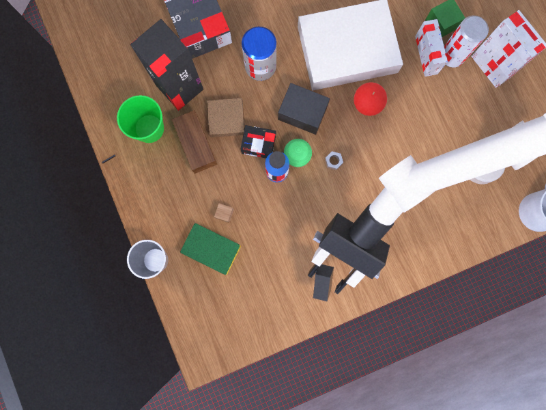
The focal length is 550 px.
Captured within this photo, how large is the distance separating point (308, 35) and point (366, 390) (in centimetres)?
103.3

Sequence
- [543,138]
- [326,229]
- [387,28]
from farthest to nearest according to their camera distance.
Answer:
[387,28], [326,229], [543,138]

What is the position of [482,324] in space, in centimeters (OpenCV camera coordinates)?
(67.9, 38.7, 178.9)

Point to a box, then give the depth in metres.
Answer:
(303, 108), 1.097 metres

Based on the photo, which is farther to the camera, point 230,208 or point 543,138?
point 230,208

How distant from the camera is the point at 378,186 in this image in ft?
3.712

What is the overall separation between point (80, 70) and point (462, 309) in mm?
1368

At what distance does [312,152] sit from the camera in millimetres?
1141

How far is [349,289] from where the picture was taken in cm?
110.5

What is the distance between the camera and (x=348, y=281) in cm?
95.1

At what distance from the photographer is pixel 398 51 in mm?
1116

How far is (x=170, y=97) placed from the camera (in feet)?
3.500

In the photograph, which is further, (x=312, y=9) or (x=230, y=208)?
(x=312, y=9)

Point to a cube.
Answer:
(224,212)

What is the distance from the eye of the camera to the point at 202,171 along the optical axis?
113.7 centimetres

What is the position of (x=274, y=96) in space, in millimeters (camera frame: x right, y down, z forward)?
(4, -226, 1156)

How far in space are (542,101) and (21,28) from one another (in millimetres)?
1366

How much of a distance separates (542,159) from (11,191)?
104.5 cm

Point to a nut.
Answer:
[336, 156]

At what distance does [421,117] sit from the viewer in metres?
1.149
